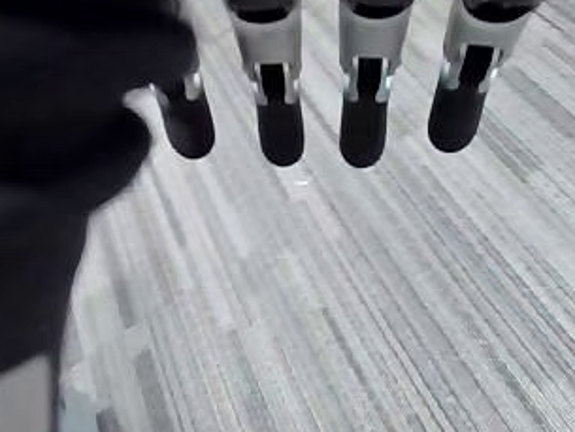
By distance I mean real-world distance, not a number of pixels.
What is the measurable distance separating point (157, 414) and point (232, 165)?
37.7 centimetres

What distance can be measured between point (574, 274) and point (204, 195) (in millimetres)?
541

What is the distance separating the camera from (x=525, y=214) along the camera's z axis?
62.6cm

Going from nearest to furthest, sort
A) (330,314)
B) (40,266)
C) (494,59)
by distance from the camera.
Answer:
(40,266) → (494,59) → (330,314)

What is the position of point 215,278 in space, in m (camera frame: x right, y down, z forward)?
(-0.095, 0.086, 0.805)

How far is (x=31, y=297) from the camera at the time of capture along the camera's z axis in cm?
7.9

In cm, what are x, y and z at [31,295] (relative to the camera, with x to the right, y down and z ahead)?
(-3.2, 1.0, 7.9)

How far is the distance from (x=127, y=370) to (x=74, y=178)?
774mm

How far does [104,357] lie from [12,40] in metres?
0.83

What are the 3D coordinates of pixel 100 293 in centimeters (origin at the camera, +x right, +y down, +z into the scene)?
(-27.3, 11.8, 90.4)

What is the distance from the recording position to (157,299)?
33.01 inches

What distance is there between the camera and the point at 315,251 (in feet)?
2.44

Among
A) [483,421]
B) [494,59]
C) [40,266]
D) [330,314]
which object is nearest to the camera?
[40,266]

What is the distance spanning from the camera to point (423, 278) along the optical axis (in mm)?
646

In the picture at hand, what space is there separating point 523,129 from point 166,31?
0.69 m

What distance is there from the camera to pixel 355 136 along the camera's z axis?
18.1 cm

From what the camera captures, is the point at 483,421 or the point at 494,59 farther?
the point at 483,421

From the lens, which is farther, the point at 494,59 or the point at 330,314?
the point at 330,314

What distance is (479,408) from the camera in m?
0.54

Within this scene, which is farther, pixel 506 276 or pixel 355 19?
pixel 506 276

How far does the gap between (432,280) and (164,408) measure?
365 millimetres

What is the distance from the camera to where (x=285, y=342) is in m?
0.69

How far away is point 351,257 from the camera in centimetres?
71.3
